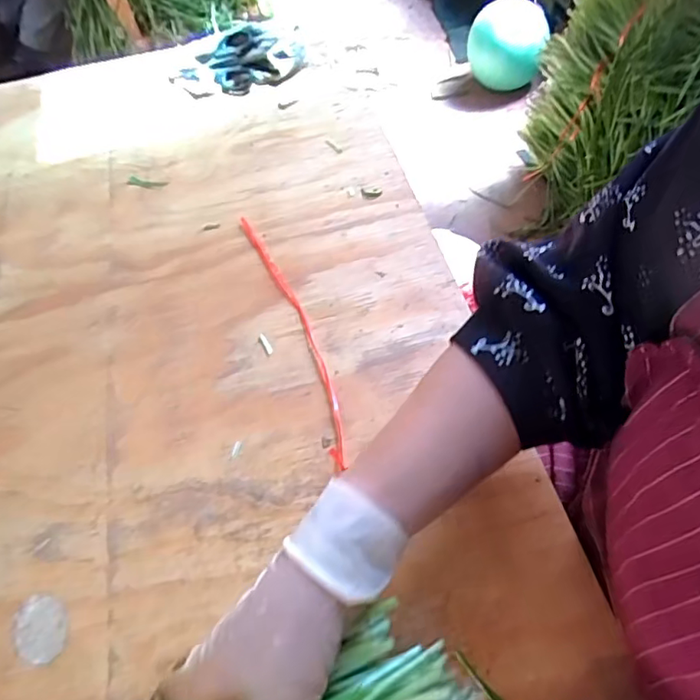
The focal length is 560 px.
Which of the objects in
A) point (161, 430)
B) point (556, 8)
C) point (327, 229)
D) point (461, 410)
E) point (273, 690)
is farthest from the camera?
point (556, 8)

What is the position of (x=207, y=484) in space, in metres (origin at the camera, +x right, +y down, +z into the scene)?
(-0.103, 0.099, 0.414)

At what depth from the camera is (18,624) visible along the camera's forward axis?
0.370m

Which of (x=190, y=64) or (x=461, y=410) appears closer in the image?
(x=461, y=410)

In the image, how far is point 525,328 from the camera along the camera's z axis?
0.285 meters

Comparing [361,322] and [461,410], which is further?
[361,322]

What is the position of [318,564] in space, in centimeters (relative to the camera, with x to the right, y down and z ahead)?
(-1.3, 9.4, 24.1)

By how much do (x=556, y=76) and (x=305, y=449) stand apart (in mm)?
1044

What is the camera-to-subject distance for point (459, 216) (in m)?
1.371

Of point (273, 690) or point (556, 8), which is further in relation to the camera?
point (556, 8)

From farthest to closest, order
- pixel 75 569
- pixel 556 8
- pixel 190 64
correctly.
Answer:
pixel 556 8 > pixel 190 64 > pixel 75 569

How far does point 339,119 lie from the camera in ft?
2.239

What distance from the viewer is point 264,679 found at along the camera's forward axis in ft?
0.760

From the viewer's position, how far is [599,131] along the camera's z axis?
0.996 m

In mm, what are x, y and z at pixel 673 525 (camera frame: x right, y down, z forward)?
(131, 71, 214)

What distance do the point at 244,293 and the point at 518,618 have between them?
1.160 ft

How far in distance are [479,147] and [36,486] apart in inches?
60.75

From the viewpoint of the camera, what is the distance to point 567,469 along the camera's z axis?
1.317 ft

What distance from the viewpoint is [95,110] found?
744mm

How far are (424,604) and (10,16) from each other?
6.833 feet

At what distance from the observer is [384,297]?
1.641 ft

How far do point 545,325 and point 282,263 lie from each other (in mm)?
317

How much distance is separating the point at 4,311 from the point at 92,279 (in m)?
0.081
